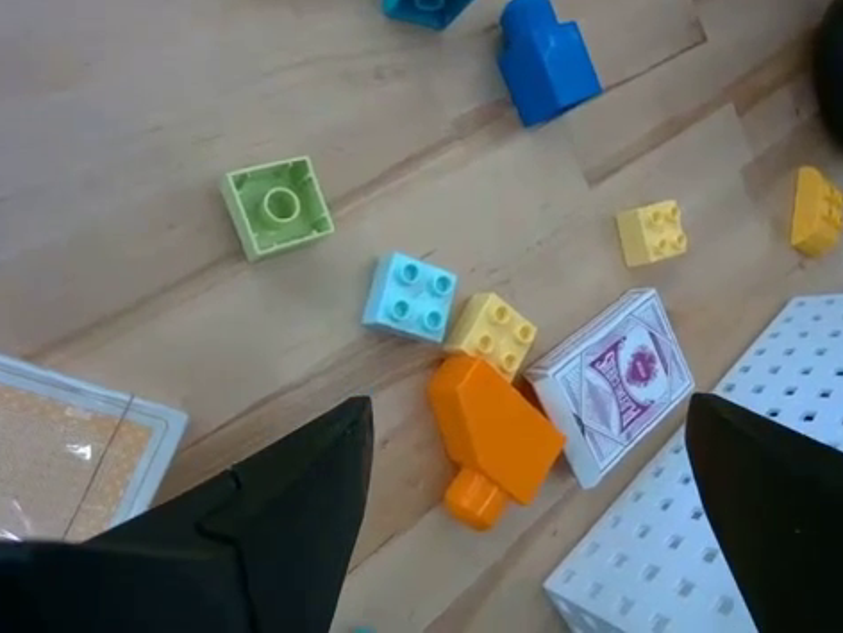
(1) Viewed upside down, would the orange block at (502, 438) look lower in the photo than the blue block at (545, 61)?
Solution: no
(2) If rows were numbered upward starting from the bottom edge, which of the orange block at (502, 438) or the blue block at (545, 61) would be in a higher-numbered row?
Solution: the blue block
